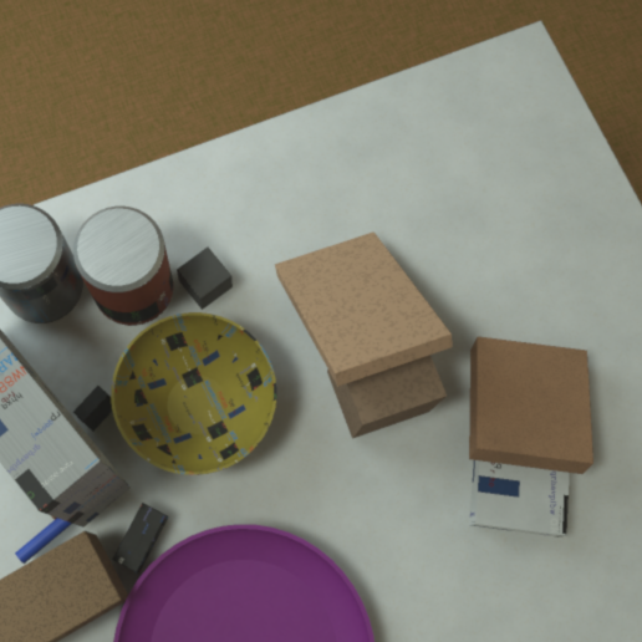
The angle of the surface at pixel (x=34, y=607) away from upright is 90 degrees.
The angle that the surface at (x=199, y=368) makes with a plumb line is 53 degrees.
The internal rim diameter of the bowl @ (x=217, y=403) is 5 in.
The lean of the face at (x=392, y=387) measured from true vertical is 90 degrees.
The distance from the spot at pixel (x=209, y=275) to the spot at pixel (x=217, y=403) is 4 in.
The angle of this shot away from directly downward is 16 degrees.
